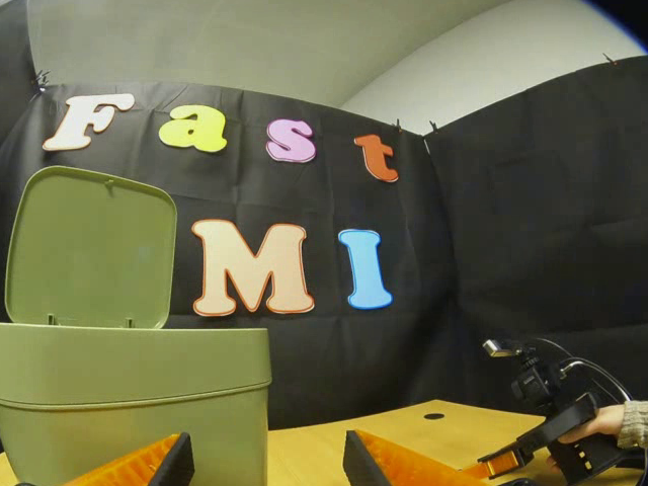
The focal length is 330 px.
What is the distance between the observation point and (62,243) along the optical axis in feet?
0.737

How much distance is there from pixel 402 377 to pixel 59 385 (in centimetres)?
98.0

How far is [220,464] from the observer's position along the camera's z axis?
143 mm

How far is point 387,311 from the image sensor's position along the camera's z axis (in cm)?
95.9

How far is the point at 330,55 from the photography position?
1739mm

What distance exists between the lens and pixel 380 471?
8.5 centimetres

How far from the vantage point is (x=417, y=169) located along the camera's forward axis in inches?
47.94

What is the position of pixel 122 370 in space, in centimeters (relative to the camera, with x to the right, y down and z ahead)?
(-9.5, 6.6, 11.8)

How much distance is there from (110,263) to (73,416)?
0.212m

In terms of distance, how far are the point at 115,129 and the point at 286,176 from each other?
573 millimetres

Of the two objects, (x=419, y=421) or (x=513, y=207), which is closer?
(x=419, y=421)

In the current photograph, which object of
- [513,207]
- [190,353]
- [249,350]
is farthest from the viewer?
[513,207]

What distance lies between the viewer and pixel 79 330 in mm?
107

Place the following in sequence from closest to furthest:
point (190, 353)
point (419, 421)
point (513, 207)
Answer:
point (190, 353), point (419, 421), point (513, 207)

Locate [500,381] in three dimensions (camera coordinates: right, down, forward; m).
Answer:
(0.590, 0.457, 0.823)

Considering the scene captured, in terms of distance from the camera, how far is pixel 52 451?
0.074 metres

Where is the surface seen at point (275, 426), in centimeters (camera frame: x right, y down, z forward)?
(-10.7, 53.1, 68.6)

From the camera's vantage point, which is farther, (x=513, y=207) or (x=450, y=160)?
(x=450, y=160)

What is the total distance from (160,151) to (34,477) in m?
0.949

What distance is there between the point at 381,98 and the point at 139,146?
1.556 meters

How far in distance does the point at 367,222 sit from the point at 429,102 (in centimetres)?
98.1

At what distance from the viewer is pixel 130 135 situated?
2.631 feet

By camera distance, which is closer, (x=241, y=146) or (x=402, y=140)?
(x=241, y=146)
